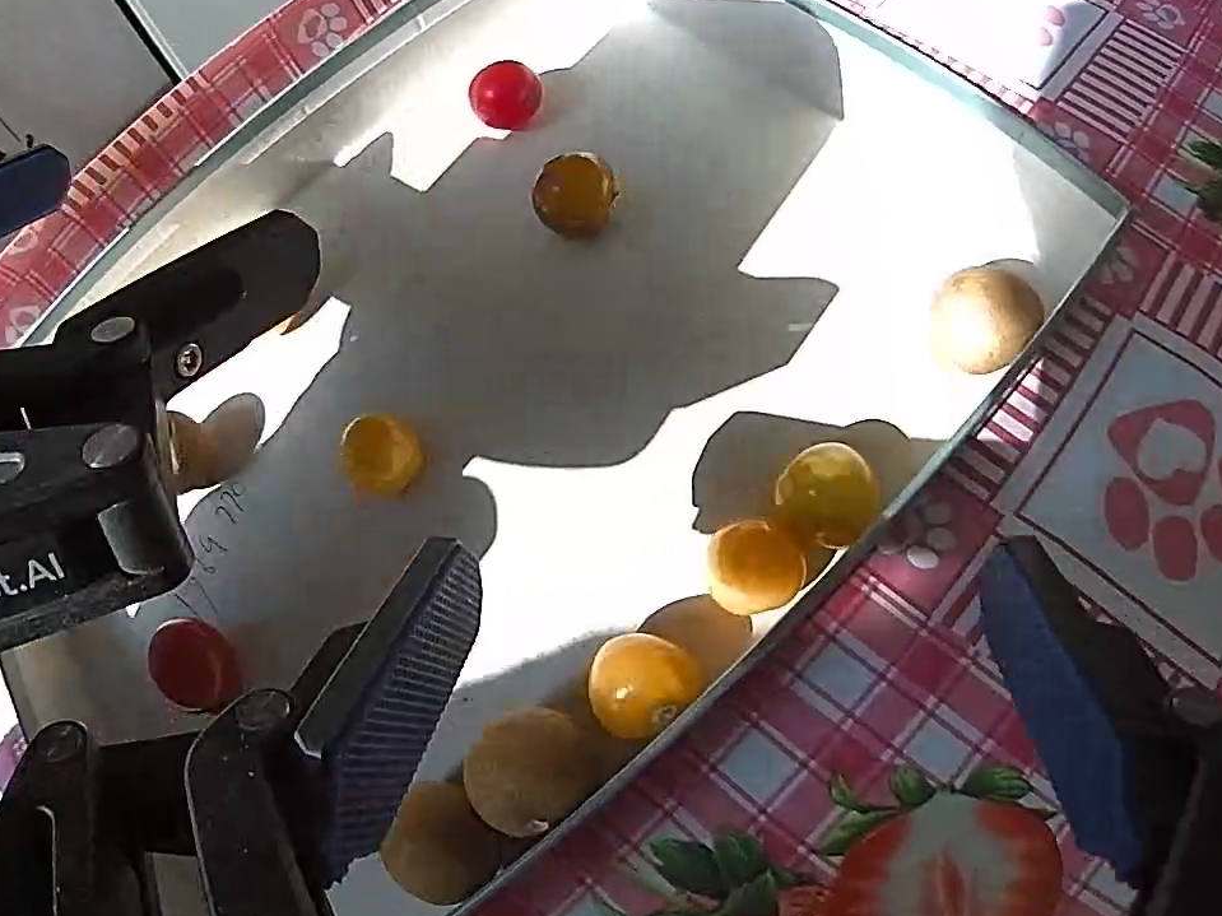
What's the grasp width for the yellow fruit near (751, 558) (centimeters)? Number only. 1.9
